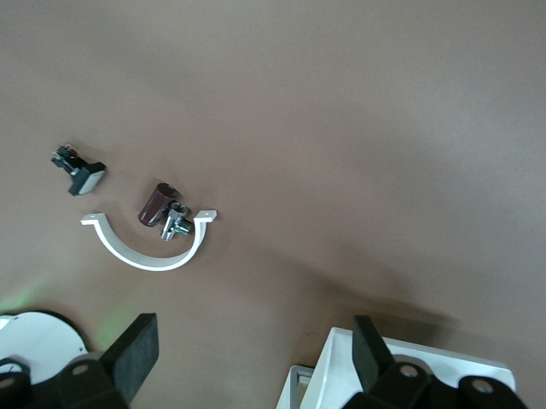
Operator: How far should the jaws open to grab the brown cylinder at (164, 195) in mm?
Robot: 27 millimetres
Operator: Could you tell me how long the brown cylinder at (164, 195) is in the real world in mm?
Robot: 67 millimetres
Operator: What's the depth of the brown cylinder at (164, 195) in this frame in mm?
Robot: 445 millimetres
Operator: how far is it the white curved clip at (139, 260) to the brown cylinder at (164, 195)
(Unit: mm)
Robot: 133 millimetres
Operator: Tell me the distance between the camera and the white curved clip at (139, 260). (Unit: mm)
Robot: 512 millimetres
